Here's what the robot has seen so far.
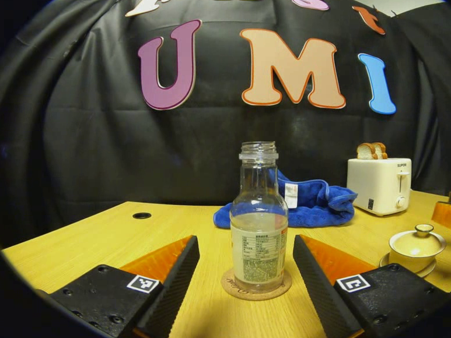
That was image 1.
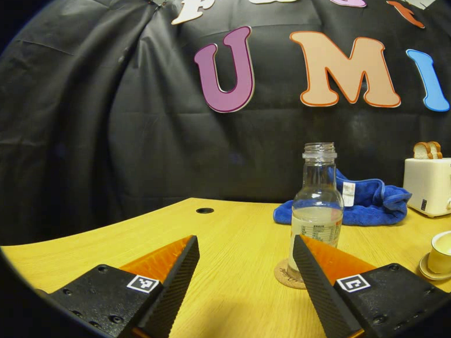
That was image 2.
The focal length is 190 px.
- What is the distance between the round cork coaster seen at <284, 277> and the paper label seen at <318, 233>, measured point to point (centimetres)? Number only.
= 10.5
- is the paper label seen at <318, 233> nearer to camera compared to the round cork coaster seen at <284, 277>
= Yes
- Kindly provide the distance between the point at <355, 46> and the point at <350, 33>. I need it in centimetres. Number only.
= 7.1
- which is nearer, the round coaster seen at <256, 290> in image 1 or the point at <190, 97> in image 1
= round coaster seen at <256, 290> in image 1
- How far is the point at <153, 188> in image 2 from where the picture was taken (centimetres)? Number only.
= 74.3
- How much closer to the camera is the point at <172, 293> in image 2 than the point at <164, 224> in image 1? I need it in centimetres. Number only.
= 34.6
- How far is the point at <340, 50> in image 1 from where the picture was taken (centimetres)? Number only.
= 44.8
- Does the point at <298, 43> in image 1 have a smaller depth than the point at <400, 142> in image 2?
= No
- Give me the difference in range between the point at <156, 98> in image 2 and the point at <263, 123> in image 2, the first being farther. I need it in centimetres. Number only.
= 15.1
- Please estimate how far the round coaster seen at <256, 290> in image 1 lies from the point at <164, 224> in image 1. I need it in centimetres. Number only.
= 31.5
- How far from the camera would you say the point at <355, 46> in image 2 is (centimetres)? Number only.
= 36.5
